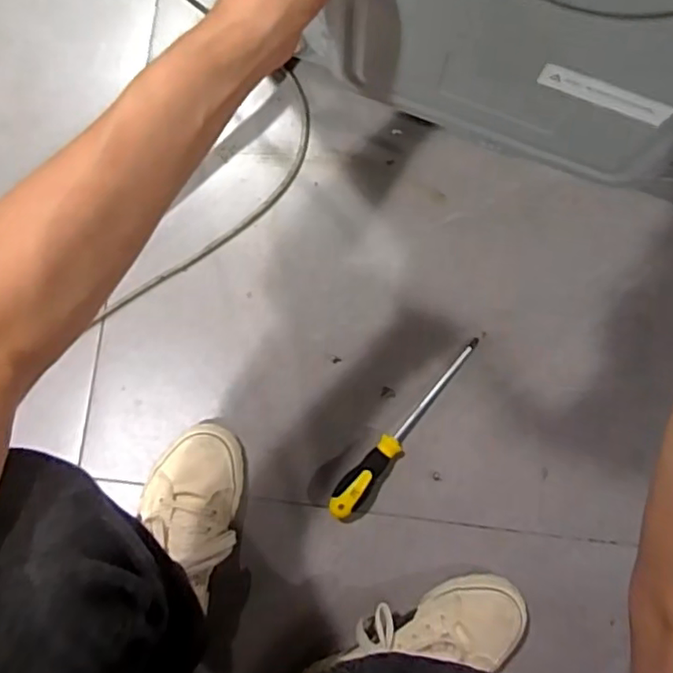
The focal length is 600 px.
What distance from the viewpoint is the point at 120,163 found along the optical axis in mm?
330

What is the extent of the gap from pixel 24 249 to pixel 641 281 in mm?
623

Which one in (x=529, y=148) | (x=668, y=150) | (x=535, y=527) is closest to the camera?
(x=668, y=150)

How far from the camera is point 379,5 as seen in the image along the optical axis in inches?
16.57

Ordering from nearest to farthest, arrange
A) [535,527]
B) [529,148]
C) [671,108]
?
[671,108]
[529,148]
[535,527]

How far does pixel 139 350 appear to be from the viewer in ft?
2.362

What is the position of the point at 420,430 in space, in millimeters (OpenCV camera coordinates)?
(97, 107, 698)

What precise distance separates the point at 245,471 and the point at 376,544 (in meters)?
0.169

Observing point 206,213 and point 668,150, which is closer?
point 668,150

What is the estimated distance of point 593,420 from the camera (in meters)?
0.681

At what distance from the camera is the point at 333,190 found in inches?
28.11

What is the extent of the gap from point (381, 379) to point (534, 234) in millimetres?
251

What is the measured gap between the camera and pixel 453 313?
70.1 centimetres

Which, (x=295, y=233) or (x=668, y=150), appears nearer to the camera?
(x=668, y=150)

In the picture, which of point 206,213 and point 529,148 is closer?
point 529,148

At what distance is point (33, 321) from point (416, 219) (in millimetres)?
475

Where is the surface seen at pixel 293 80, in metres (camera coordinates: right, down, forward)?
(-0.052, -0.309, 0.713)

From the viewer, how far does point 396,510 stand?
0.699 m

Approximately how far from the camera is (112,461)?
71.0cm

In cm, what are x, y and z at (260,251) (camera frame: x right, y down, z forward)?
(-8.9, -10.1, 71.5)

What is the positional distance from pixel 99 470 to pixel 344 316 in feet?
1.057

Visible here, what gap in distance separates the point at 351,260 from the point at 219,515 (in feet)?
1.036

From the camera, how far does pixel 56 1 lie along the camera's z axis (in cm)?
73.0
